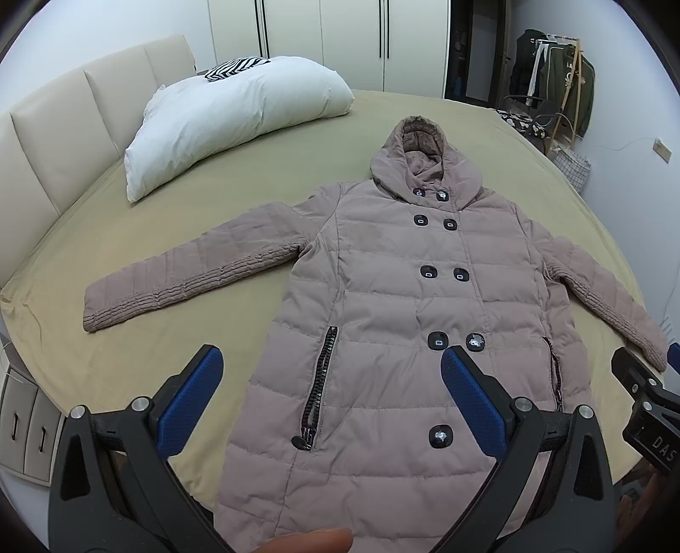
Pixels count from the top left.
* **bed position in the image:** [213, 204]
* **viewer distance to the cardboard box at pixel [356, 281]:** not in frame
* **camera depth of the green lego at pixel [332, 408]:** not in this picture
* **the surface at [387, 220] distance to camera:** 42.4 cm
